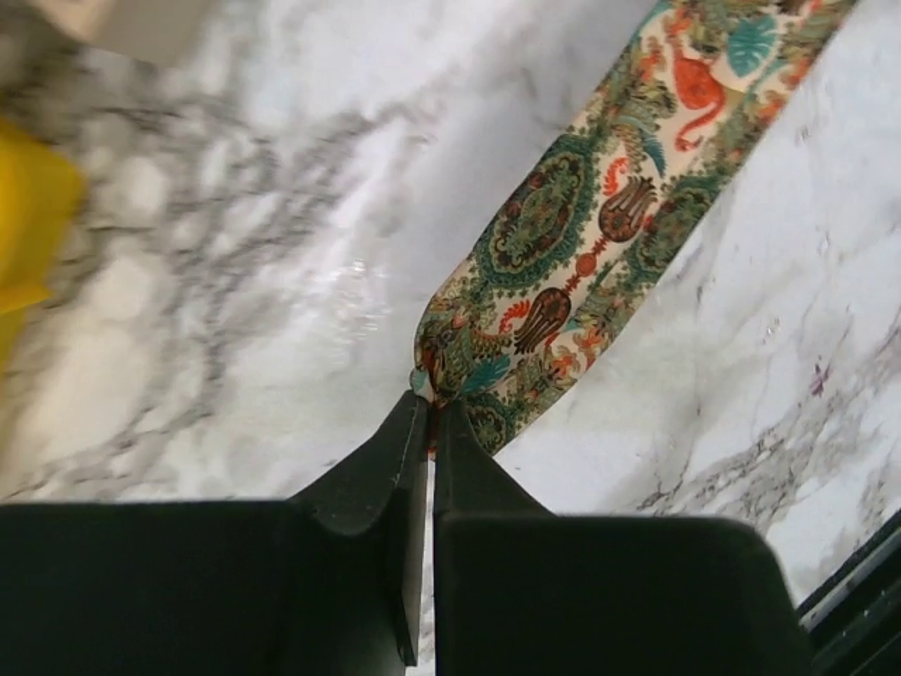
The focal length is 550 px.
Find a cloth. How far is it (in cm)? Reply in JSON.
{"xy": [568, 259], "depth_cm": 14.5}
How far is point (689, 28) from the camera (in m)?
0.14
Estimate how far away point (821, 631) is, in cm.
28.0
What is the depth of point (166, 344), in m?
0.24
